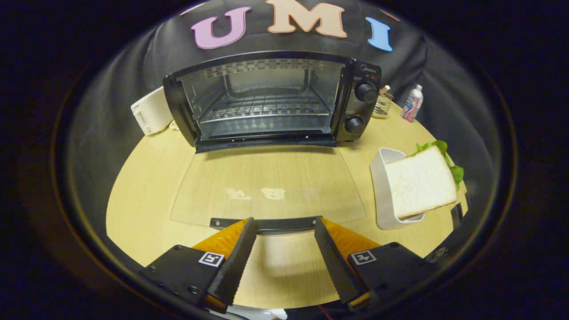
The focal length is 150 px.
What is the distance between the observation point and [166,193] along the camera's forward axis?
197 millimetres

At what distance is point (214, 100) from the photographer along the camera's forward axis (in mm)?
273

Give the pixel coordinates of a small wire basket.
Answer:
(382, 104)

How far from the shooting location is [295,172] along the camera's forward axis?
9.15 inches

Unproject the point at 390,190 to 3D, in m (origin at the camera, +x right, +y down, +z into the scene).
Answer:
(0.132, 0.036, 0.152)

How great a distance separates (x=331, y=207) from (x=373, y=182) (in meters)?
0.089

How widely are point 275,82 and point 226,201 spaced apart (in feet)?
1.176

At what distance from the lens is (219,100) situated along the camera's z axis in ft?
0.983

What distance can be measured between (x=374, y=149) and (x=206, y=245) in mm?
332

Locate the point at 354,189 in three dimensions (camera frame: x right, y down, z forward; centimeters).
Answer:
(10.2, 4.1, 20.7)

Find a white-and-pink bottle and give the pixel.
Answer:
(412, 102)

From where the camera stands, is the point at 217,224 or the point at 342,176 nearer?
the point at 217,224

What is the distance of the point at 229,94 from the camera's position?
0.353m

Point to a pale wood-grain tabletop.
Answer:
(146,187)

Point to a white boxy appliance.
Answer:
(151, 111)

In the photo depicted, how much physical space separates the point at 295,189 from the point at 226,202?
10.4 centimetres

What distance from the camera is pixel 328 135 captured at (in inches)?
9.86

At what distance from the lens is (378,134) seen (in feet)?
1.026

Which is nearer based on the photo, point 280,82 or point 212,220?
point 212,220

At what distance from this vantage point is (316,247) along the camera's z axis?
0.150 m

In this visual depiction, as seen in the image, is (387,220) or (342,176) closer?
(387,220)
